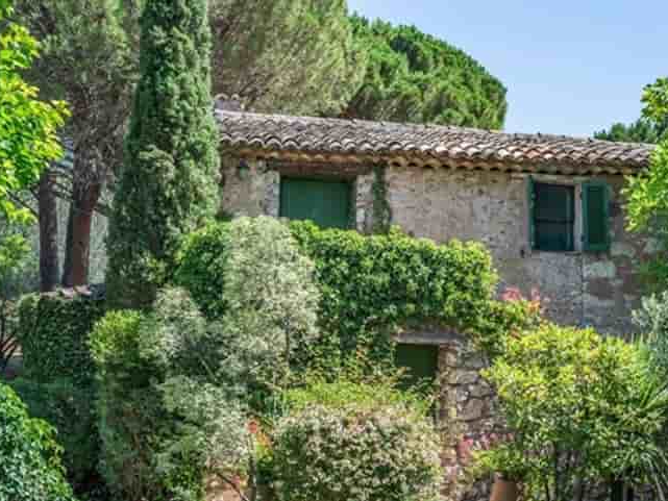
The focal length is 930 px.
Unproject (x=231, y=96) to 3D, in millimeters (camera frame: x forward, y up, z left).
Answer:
(19041, 3159, 2092)

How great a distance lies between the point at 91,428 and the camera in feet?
43.4

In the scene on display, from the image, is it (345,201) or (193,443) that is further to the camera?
(345,201)

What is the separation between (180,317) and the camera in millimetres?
11245

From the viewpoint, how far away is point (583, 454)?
1109 cm

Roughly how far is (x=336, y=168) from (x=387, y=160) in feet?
2.85

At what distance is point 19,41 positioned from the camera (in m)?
9.62

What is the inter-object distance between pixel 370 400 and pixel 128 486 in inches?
149

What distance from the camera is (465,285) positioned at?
13.5 meters

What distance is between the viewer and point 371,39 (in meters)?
27.7

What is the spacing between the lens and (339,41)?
22.9 meters

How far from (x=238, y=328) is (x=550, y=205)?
22.6ft

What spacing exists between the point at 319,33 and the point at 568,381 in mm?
13324

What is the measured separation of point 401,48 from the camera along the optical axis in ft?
95.7

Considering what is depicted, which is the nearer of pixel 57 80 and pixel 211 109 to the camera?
pixel 211 109

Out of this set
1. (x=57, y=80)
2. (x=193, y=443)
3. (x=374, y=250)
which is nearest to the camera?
(x=193, y=443)

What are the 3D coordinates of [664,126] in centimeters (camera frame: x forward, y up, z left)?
(2201, 293, -781)

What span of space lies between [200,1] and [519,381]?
8715mm

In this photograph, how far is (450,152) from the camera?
14.5 m

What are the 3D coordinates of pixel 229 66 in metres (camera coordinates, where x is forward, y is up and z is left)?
(20.68, 4.10, 2.32)

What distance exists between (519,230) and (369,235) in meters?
2.90

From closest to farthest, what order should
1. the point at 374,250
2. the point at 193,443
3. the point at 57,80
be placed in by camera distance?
the point at 193,443 → the point at 374,250 → the point at 57,80

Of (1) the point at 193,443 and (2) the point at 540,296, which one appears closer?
(1) the point at 193,443
